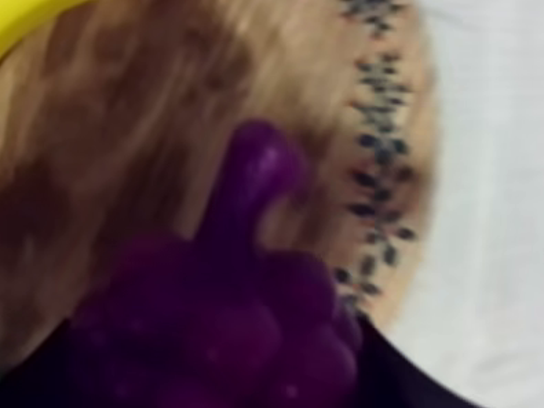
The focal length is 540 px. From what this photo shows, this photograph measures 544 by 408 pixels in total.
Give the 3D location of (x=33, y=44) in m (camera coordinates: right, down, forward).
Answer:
(-0.070, -0.048, 0.143)

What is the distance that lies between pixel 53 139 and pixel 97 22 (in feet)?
0.126

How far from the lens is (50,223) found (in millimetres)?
161

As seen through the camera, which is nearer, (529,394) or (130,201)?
(130,201)

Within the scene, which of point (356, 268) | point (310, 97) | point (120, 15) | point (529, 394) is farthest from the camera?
point (529, 394)

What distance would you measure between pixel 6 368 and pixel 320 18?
162 mm

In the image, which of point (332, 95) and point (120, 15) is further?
point (332, 95)

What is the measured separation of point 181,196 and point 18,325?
0.073m

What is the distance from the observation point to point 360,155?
177 mm

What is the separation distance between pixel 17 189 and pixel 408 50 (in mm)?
134

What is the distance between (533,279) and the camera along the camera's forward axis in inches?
9.09

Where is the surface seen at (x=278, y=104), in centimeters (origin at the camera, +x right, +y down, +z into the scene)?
(0.2, -3.2, 16.8)

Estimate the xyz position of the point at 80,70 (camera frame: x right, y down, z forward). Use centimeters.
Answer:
(-5.7, -4.0, 15.0)

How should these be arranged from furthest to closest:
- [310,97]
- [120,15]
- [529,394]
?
[529,394], [310,97], [120,15]

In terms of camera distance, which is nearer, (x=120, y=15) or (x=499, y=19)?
(x=120, y=15)

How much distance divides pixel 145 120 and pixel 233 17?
42mm

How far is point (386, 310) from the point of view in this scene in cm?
19.7

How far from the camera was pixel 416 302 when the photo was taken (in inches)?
8.39

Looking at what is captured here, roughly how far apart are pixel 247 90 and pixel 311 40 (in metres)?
0.026

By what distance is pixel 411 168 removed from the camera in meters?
0.182

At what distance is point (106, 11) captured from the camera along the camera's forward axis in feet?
0.481

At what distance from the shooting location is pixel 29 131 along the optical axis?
0.495 ft

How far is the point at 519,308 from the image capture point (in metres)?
0.234
